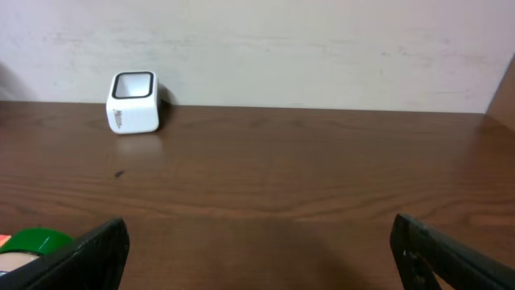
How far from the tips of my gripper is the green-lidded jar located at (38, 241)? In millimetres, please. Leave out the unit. 214
